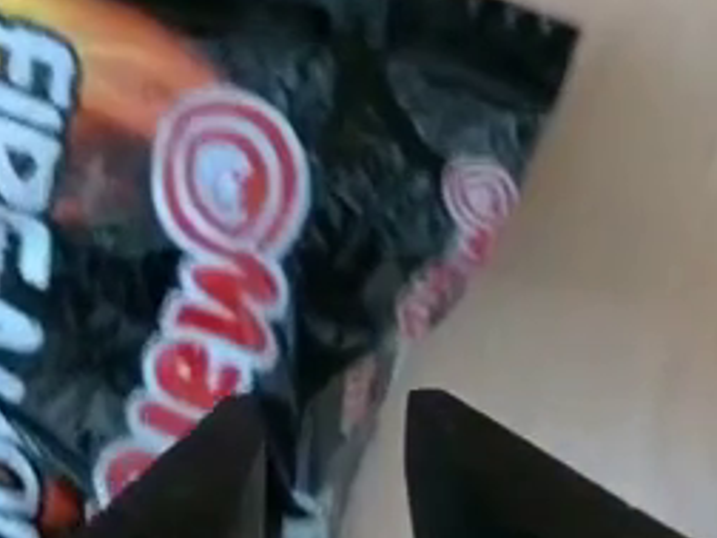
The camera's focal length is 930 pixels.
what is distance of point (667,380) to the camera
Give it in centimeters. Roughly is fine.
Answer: 13 centimeters
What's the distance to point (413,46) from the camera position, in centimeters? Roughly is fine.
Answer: 11 centimeters
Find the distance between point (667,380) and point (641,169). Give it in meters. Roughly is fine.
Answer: 0.03 meters
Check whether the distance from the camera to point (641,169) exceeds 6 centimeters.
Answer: yes
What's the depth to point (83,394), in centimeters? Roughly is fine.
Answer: 12 centimeters
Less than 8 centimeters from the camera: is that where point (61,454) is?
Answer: no
